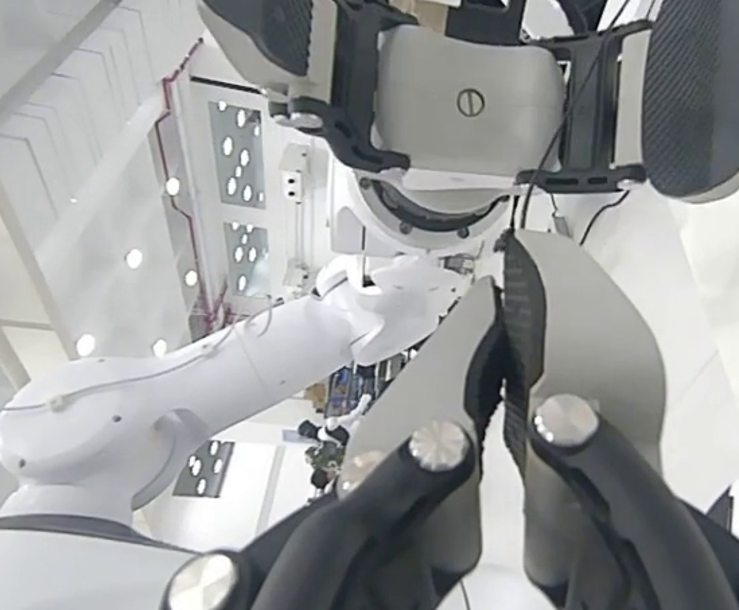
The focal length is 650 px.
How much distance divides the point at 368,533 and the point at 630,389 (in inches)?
1.76

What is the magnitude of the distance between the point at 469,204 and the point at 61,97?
526.9cm

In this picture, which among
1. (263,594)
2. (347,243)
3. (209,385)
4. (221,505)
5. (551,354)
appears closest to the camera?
(263,594)

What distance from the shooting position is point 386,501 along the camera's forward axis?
0.268ft

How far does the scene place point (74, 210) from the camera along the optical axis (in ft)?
16.93

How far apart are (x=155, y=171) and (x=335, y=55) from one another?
20.003 ft

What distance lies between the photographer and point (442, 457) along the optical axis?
0.276 ft

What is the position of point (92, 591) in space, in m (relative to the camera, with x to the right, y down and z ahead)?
(-0.168, 0.185, 0.451)

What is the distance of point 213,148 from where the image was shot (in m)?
5.79

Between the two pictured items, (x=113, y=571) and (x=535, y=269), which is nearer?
(x=535, y=269)

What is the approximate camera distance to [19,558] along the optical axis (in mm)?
471

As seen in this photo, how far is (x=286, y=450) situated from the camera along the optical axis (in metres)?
5.49

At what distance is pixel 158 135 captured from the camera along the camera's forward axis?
583.9 cm

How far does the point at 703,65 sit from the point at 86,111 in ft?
18.01

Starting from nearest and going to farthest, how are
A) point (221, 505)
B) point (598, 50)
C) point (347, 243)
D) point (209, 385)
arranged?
1. point (598, 50)
2. point (347, 243)
3. point (209, 385)
4. point (221, 505)

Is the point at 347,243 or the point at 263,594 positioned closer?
the point at 263,594

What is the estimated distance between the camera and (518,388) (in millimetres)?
106

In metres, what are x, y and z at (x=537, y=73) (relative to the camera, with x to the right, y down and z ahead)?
(0.052, -0.069, 0.171)

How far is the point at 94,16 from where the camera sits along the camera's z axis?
17.284 feet

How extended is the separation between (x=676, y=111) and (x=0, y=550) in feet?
1.67

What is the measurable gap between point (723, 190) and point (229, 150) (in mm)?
5906

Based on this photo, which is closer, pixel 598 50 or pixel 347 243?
pixel 598 50

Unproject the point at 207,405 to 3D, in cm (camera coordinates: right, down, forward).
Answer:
(-13.2, 9.0, 60.7)
